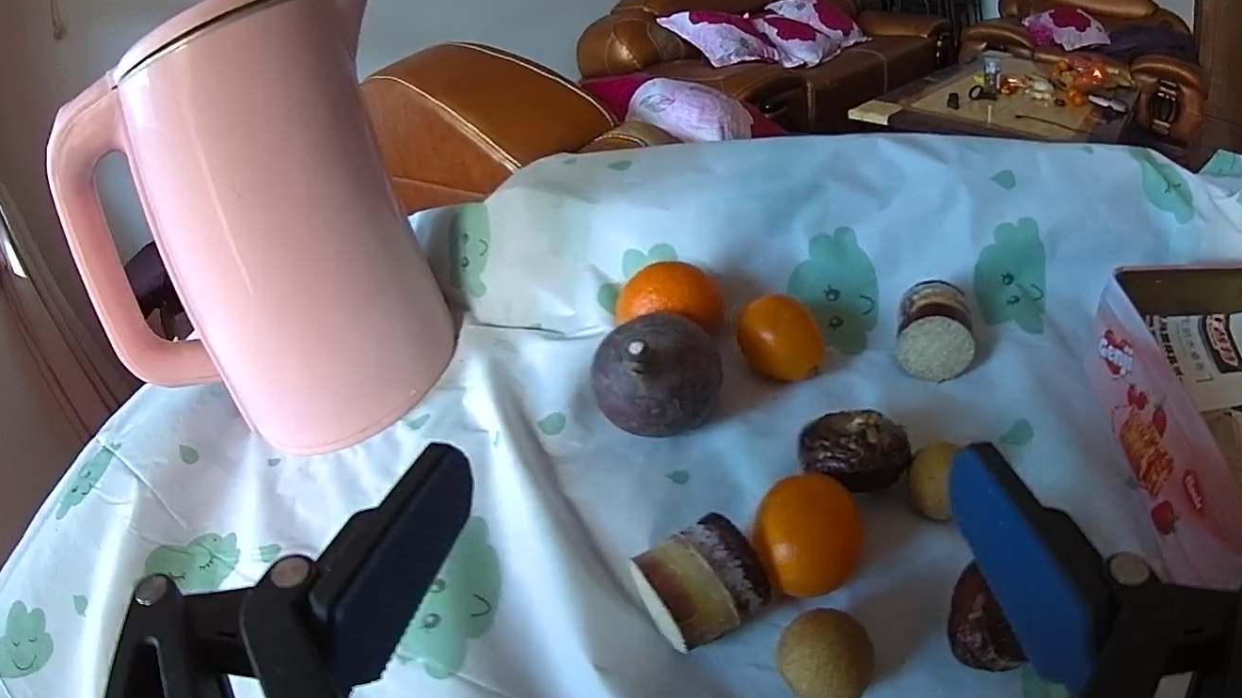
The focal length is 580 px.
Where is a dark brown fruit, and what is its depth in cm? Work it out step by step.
Pixel: (654, 372)
Edge pixels: (595, 393), (720, 358)
Span in the image = √((720 - 595)² + (393 - 358)²) = 130 px
Actual span ≈ 4.9 cm
Depth = focal length · actual span / span in the image = 580 · 4.9 / 130 = 21.9 cm
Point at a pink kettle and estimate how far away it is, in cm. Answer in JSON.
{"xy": [235, 118], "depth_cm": 16.7}
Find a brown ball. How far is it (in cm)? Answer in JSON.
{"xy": [826, 658], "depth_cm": 12.2}
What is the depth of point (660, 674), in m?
0.138
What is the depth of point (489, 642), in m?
0.147
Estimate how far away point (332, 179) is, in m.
0.214
